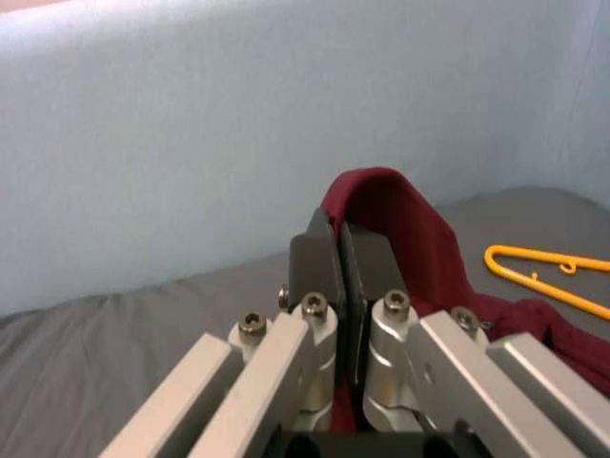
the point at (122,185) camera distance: 53 centimetres.
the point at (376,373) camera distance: 10 centimetres.
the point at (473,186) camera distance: 65 centimetres.
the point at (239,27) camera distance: 47 centimetres.
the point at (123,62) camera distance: 46 centimetres.
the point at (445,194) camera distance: 65 centimetres.
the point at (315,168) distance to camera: 58 centimetres.
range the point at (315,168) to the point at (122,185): 34 centimetres.
